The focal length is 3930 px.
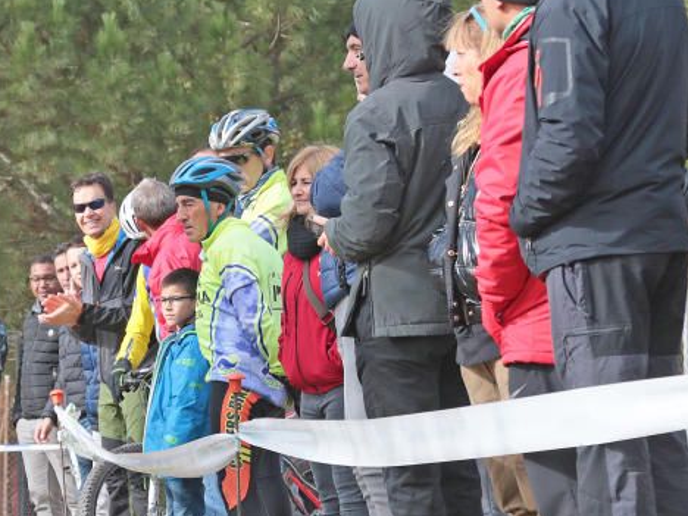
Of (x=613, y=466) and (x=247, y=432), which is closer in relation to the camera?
(x=613, y=466)

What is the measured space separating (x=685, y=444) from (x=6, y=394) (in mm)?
26891

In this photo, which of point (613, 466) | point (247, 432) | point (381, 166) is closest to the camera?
point (613, 466)

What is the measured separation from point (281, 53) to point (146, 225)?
25.7 metres

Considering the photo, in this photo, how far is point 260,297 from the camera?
17235 millimetres

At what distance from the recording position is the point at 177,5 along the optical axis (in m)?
46.4

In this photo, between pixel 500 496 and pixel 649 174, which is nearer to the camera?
pixel 649 174

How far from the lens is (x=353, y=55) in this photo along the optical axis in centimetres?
1655

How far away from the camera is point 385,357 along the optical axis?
1430 cm

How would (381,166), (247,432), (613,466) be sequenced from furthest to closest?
(247,432), (381,166), (613,466)

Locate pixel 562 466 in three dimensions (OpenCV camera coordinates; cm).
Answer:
(67, 64, 1212)

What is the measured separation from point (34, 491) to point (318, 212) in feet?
34.4

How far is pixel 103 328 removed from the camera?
2230cm

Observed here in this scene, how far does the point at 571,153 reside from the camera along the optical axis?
1130 centimetres

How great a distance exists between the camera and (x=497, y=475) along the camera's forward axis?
1427 cm

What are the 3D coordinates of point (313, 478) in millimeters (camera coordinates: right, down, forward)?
(-159, 1164, 20736)

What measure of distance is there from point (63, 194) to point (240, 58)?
13.1 ft

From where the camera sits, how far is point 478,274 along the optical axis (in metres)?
12.4

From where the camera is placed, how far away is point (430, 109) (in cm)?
1448

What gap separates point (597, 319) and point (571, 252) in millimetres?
222

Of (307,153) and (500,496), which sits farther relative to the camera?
(307,153)

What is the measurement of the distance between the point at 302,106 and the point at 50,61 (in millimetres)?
3577

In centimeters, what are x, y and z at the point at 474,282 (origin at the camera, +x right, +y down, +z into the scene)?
(43, 8, 1295)
